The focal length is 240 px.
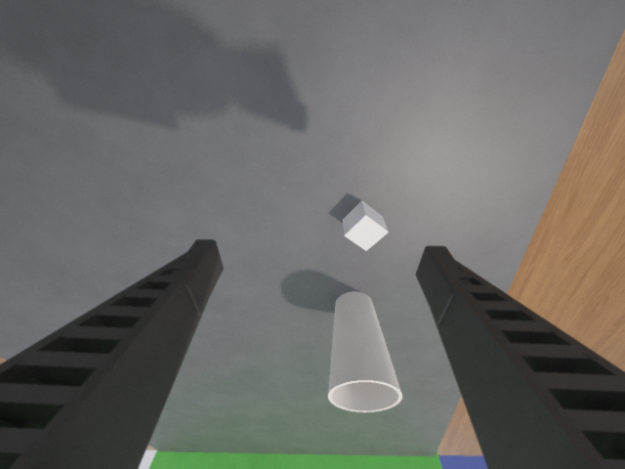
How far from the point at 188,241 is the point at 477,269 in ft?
1.074

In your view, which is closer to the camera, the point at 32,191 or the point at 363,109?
the point at 363,109

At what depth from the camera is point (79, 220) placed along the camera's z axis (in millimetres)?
258

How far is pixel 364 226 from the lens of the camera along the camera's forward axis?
21.2 centimetres

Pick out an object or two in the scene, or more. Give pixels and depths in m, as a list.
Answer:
- cup (360, 359): 0.223 m
- cube (364, 226): 0.212 m

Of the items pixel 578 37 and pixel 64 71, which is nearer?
pixel 578 37

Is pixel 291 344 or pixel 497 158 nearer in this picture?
pixel 497 158

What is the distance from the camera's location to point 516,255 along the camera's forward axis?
10.11 inches

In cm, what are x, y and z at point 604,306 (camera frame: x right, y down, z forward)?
(188.1, 46.2, 152.9)

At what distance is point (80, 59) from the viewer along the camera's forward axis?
17.4 cm

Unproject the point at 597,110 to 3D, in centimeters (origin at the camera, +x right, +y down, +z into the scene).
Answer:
(110.3, -47.9, 92.1)

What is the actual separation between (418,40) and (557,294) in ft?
6.694

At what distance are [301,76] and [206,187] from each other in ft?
0.422

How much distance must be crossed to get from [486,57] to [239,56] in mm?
171

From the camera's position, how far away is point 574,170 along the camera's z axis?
1.053 metres

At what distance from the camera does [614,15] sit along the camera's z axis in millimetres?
148

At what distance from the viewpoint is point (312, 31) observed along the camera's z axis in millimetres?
159

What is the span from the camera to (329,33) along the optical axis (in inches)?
6.28
